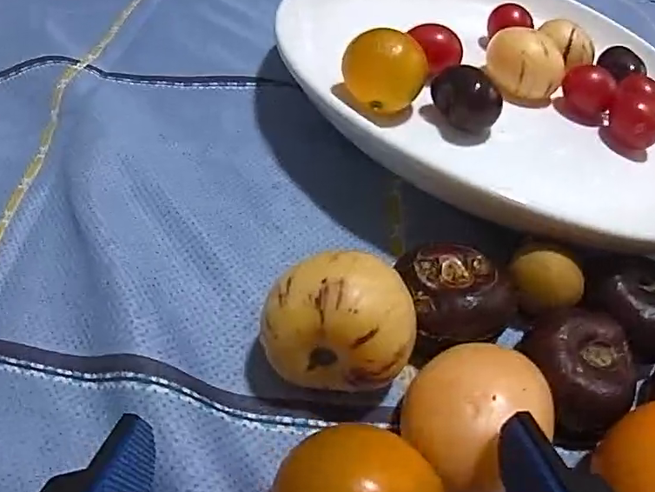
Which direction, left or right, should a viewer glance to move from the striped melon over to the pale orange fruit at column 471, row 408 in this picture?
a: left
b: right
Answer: b
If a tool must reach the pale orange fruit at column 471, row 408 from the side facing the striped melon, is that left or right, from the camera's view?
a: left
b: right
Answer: a
